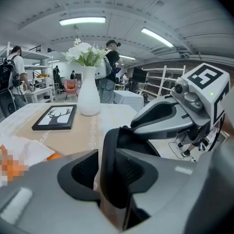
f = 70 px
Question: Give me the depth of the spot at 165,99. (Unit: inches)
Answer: It's about 5.6 in away.

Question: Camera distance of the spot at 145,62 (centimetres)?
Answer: The camera is 384.5 cm from the spot at 145,62.

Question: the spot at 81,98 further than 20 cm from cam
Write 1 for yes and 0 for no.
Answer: 1

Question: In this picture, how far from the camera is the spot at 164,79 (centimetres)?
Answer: Looks like 269.3 cm.

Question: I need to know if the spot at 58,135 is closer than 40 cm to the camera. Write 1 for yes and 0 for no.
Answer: 1

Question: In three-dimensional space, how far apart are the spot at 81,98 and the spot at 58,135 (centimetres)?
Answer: Roughly 16.3 cm.

